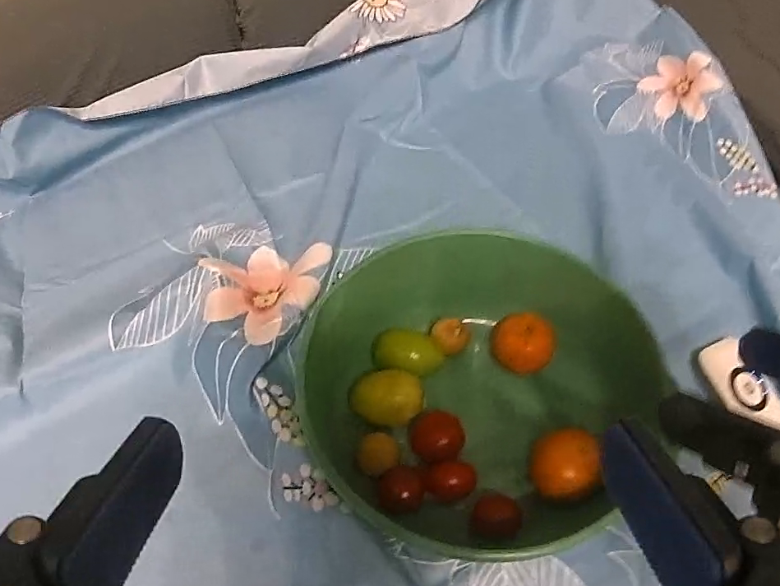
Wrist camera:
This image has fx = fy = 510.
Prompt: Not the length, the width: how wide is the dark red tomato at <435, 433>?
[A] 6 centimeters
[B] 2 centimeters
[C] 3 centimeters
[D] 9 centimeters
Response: [C] 3 centimeters

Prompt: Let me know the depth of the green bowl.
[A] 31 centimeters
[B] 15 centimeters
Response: [A] 31 centimeters

